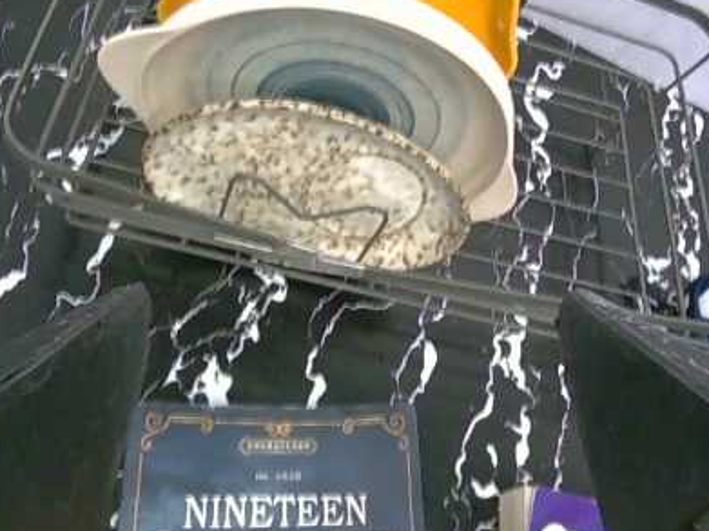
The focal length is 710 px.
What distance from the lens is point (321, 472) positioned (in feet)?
1.19

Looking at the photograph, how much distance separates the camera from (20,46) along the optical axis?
43.6cm

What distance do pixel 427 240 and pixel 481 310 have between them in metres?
0.08

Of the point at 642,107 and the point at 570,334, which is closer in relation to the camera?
the point at 570,334

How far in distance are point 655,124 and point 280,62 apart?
1.292 feet

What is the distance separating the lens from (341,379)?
1.334 feet

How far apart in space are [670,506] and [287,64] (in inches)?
10.64

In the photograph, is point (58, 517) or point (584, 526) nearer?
point (58, 517)

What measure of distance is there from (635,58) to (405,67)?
0.38 metres

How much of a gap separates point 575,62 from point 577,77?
1.6 cm

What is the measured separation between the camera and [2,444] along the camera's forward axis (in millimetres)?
90

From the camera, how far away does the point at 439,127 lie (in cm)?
34.9

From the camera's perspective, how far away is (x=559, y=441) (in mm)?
433

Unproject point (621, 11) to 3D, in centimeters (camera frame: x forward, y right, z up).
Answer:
(56.7, 22.1, 21.1)

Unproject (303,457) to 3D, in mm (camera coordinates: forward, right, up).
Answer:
(362, -25, -96)

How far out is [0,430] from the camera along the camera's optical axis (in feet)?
0.29

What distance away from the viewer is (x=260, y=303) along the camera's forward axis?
412mm

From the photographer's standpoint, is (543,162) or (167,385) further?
(543,162)

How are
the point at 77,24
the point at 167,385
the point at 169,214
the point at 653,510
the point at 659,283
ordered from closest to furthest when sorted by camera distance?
the point at 653,510 < the point at 169,214 < the point at 167,385 < the point at 77,24 < the point at 659,283

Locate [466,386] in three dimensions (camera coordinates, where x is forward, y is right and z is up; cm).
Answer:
(42.9, 6.8, -7.2)

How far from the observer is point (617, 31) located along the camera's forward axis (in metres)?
0.58

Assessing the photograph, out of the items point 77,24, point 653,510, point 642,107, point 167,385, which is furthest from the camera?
point 642,107

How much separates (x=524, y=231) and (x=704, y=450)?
16.29 inches
